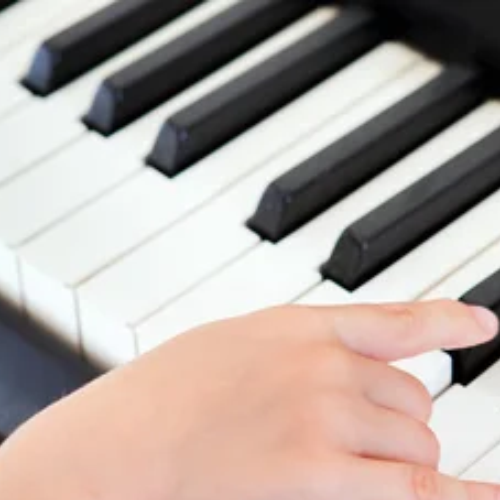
How far does the camera sit from the white piano key at pixel (x=210, y=236) (cm)? Digits only. Answer: 80
